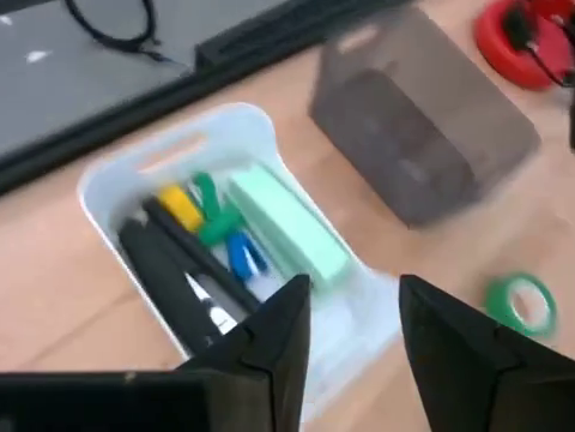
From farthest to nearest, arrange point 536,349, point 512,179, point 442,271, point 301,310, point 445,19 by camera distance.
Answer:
1. point 445,19
2. point 512,179
3. point 442,271
4. point 301,310
5. point 536,349

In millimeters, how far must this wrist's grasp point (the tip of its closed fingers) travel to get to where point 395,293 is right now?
163

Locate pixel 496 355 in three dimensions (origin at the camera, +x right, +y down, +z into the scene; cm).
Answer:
(3.4, 2.3, 6.0)

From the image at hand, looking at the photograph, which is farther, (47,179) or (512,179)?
(512,179)

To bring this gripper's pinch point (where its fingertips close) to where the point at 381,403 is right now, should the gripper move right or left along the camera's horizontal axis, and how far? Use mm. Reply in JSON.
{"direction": "right", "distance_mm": 56}

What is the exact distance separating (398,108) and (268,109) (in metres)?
0.149

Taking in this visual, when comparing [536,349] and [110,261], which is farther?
[110,261]

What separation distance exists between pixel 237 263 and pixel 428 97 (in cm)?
28.4

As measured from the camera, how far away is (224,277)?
0.898 feet

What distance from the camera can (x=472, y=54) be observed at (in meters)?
0.501

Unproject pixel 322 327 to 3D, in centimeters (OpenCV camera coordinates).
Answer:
(2.9, 8.9, 31.0)

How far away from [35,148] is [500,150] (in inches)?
16.40

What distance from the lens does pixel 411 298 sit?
92 mm

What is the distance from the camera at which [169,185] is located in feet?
0.992

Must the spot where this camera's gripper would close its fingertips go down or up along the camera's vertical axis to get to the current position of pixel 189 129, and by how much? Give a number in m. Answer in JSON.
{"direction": "up", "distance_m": 0.080}

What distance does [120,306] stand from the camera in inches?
11.43

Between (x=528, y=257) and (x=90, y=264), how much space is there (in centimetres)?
41.3

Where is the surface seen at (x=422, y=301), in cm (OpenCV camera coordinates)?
(3.1, 1.9, 8.6)

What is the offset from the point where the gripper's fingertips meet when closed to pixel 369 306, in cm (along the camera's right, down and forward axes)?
(4.4, 4.8, 18.1)

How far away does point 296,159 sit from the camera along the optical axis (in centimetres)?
37.4

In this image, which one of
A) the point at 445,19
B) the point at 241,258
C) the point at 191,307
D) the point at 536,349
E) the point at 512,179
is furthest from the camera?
the point at 445,19

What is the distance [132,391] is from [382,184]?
34.8 cm

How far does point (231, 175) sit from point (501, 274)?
282 millimetres

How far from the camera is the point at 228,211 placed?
0.307m

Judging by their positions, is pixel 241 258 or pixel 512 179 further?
pixel 512 179

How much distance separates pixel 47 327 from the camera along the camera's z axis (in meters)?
0.276

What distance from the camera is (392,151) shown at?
0.333 meters
